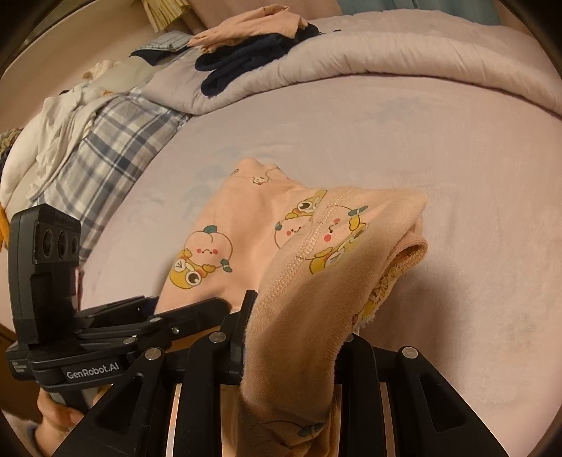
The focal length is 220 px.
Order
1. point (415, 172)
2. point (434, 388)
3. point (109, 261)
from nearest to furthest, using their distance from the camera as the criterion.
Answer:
point (434, 388), point (415, 172), point (109, 261)

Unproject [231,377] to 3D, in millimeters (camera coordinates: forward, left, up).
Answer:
(66, 18, -51)

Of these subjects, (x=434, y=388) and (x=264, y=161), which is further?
(x=264, y=161)

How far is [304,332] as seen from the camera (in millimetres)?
73

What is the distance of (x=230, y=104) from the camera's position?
40.4 cm

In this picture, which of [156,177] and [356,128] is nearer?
[356,128]

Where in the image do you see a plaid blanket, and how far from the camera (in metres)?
[105,140], 0.356 metres

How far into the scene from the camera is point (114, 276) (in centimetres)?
24.9

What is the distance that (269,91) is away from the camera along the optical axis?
349 millimetres

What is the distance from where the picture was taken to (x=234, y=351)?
74 millimetres

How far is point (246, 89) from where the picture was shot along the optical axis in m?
0.364

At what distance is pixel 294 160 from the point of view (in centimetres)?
20.2

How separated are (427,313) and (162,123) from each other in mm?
624

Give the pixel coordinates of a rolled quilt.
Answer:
[386, 59]

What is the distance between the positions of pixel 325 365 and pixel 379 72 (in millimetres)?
377

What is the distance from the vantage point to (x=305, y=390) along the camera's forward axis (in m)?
0.064

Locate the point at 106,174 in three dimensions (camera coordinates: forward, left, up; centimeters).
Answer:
(36.3, 39.5, 14.8)

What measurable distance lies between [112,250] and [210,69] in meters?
0.411

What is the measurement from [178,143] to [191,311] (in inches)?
16.06
